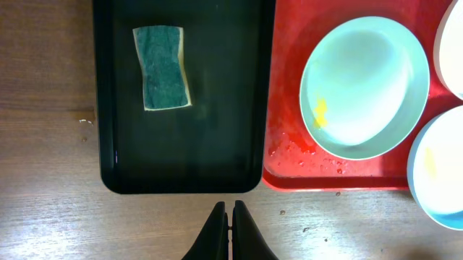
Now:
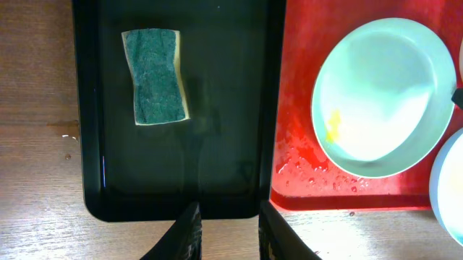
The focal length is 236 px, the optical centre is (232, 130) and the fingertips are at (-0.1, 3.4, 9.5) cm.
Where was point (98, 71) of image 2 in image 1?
[112, 63]
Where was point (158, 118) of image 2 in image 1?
[165, 103]
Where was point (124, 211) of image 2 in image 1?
[133, 186]
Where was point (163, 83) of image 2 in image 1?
[168, 73]
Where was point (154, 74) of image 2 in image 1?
[161, 65]
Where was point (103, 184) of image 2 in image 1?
[115, 161]
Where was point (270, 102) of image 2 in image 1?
[263, 93]
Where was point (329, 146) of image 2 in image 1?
[316, 132]
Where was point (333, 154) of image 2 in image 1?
[320, 139]
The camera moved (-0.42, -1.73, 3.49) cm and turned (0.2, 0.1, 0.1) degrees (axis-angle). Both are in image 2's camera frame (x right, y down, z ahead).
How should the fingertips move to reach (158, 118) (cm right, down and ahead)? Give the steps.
Same point in image 1: (165, 103)
Lens distortion: small
Corrected for the turn = (165, 103) rotated by (-0.2, -0.1, -0.1) degrees = (165, 104)
Shift in y = 104 - 118 = -14 px
Pixels from centre = 104 - 130 = -26 px
Depth = (focal length × move down - pixels from centre × move ahead) / shift = (236 × (-1.73) - (-26) × 3.49) / (-14) = (-408.28 - (-90.74)) / (-14) = -317.54 / (-14) = 22.7 cm
Right of the camera = (x - centre x) × depth / focal length = (158 - 232) × 22.7 / 236 = -7.1 cm
Down from the camera = (y - centre y) × depth / focal length = (118 - 130) × 22.7 / 236 = -1.2 cm
Offset = (right, down, depth) - fingertips = (-7.1, -1.2, 22.7) - (-0.1, 3.4, 9.5) = (-7.0, -4.6, 13.2) cm
Between the fingers? no
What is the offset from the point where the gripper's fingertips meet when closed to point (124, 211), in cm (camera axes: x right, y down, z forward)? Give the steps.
Same point in image 1: (133, 186)
Lens distortion: small
Corrected for the turn = (133, 186) rotated by (-0.2, -0.1, -0.1) degrees = (133, 187)
Shift in y = 187 - 211 = -24 px
Pixels from centre = 187 - 130 = 57 px
Depth = (focal length × move down - pixels from centre × move ahead) / shift = (236 × (-1.73) - 57 × 3.49) / (-24) = (-408.28 - 198.93) / (-24) = -607.21 / (-24) = 25.3 cm
Right of the camera ≈ -11.7 cm
Down from the camera ≈ 8.8 cm
Offset = (right, down, depth) - fingertips = (-11.7, 8.8, 25.3) - (-0.1, 3.4, 9.5) = (-11.6, 5.4, 15.8) cm
Between the fingers? no
